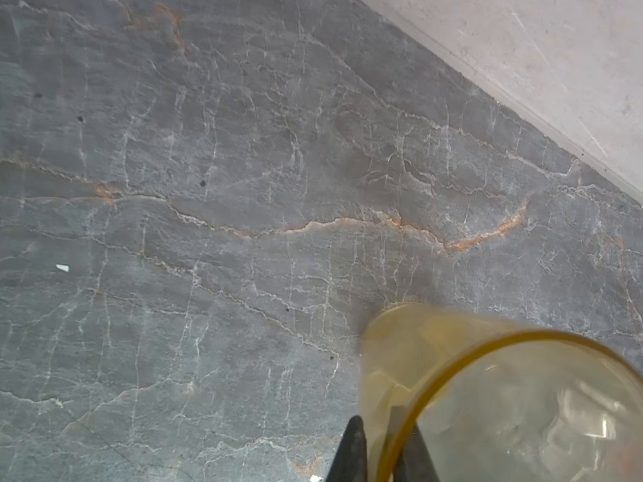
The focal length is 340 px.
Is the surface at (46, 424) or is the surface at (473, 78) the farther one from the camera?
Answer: The surface at (473, 78)
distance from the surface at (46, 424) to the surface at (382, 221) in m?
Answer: 0.20 m
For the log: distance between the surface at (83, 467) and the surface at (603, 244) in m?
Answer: 0.37 m
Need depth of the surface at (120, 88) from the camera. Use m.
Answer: 0.21 m
